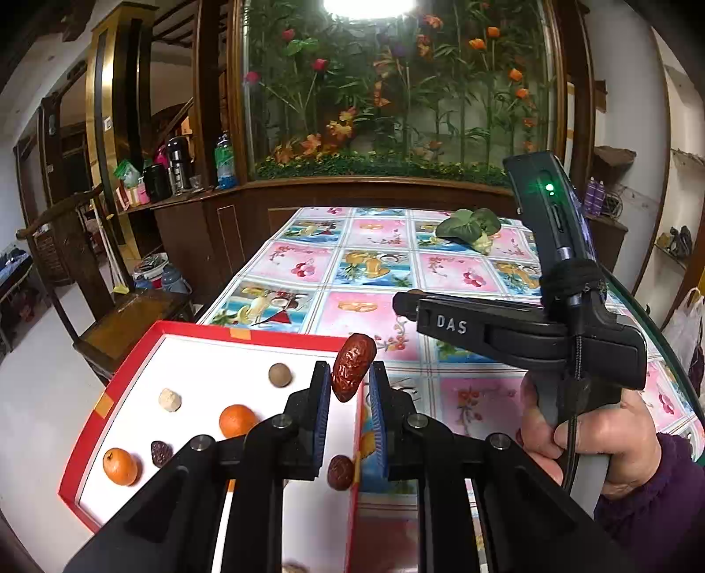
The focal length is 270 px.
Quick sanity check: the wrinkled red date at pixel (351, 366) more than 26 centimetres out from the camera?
No
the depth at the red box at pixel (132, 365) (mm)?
230 millimetres
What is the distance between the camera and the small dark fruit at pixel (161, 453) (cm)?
15.7 centimetres
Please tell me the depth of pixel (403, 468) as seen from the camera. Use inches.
2.6 inches
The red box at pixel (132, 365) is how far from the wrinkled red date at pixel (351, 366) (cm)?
27.8 centimetres
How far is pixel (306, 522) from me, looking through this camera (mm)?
141 millimetres
